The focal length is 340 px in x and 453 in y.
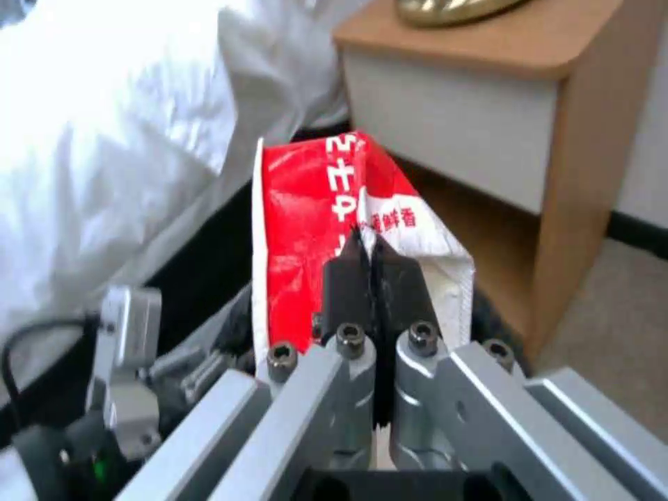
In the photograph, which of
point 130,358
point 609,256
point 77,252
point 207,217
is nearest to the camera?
point 130,358

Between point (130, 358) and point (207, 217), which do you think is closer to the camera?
point (130, 358)

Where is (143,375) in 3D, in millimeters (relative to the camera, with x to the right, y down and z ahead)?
(-138, 69, 245)

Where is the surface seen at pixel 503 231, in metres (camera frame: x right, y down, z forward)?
(0.368, -0.028, 0.743)

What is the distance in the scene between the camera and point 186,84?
46.1 cm

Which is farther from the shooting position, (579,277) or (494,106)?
(579,277)

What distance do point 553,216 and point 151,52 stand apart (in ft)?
1.879

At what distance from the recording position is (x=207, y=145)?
0.493m

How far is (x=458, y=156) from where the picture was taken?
51.8 cm

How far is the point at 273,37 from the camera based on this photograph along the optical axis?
518 mm

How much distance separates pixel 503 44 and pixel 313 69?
14.75 inches

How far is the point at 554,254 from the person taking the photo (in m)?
0.522

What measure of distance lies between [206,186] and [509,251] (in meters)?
0.603

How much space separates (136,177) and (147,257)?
0.101 metres

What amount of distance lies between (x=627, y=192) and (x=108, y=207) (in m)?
0.939

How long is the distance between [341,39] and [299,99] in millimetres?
107

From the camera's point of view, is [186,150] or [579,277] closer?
[186,150]

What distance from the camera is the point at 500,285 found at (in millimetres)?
673

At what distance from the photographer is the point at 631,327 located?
2.074ft

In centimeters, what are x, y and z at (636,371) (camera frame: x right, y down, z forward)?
(52.3, 16.1, 58.9)

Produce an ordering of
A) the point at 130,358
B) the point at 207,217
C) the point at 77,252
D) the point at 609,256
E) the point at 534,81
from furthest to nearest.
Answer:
1. the point at 609,256
2. the point at 207,217
3. the point at 77,252
4. the point at 534,81
5. the point at 130,358

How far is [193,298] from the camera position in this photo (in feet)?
2.259

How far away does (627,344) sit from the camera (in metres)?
0.617
